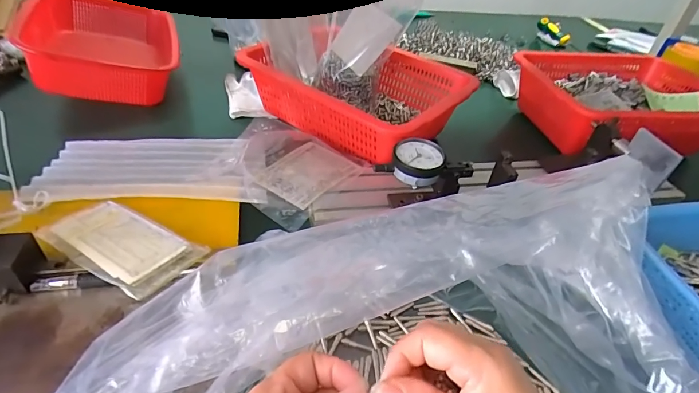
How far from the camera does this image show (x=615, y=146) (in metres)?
0.499

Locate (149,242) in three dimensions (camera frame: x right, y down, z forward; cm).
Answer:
(-18.5, 4.3, 36.7)

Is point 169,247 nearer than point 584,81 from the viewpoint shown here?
Yes

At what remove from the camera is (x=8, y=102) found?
1.920 feet

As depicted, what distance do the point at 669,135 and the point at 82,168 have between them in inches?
31.66

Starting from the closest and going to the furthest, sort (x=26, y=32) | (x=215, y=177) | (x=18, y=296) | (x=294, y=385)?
(x=294, y=385) < (x=18, y=296) < (x=215, y=177) < (x=26, y=32)

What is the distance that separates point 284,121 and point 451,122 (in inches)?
14.93

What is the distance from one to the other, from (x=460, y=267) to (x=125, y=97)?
0.567 m

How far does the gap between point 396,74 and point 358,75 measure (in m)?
0.103

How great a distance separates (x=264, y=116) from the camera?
0.609 metres

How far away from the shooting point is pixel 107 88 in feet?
1.898

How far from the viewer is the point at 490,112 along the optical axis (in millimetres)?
787

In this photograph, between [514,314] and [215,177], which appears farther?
[215,177]

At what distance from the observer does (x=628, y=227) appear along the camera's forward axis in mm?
312

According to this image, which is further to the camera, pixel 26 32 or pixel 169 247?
pixel 26 32

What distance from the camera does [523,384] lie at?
21.8 centimetres

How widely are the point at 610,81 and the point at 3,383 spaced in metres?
0.879

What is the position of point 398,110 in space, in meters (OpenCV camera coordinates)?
(0.078, -0.136, 0.630)

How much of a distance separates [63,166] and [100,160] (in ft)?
0.128

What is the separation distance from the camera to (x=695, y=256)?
43.7 centimetres

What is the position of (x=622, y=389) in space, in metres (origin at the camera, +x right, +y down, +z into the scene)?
(0.209, 0.147, 0.303)

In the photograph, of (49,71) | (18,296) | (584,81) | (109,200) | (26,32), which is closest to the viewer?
(18,296)

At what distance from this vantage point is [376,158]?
0.517 m
